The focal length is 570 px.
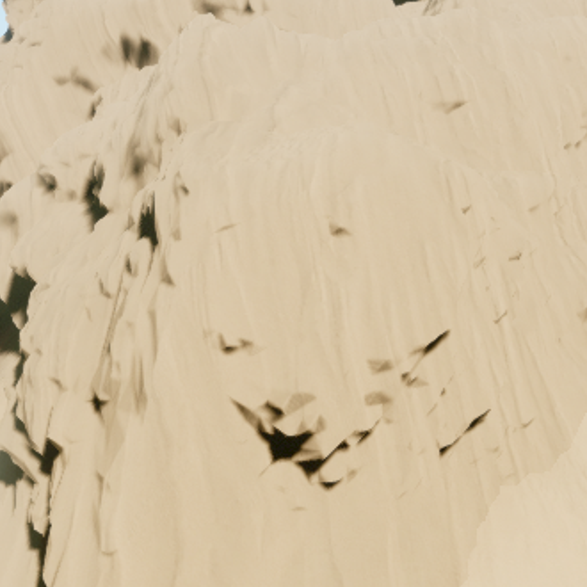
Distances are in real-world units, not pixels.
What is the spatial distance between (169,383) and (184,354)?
2.53 feet

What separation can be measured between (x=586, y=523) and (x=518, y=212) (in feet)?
39.2

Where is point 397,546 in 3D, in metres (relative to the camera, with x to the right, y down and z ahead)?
(2.43, 5.92, 13.37)

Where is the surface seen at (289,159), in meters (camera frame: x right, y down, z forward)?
(-0.13, -3.80, 16.07)

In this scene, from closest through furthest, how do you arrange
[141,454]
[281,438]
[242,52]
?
[141,454] < [281,438] < [242,52]

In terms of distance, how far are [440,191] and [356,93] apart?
1142cm

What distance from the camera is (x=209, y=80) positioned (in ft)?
69.4

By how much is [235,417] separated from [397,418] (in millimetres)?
4013

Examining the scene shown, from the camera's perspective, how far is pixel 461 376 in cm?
1484

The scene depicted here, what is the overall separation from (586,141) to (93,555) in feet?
108

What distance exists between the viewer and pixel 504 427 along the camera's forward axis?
1549 cm

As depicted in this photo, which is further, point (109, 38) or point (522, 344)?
point (109, 38)

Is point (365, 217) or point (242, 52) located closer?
point (365, 217)

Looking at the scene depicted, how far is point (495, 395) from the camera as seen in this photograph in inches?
590

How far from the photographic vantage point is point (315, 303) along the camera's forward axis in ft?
46.2

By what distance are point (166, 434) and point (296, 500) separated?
3.50m

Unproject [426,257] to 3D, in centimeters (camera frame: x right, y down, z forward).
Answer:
(332, -92, 1432)

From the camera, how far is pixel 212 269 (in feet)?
47.3

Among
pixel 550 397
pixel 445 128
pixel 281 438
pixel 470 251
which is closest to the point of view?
pixel 281 438

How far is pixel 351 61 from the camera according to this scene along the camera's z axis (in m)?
25.8

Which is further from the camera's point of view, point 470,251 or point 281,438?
point 470,251

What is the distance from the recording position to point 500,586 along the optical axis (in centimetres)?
1330

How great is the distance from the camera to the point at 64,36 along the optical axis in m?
36.4
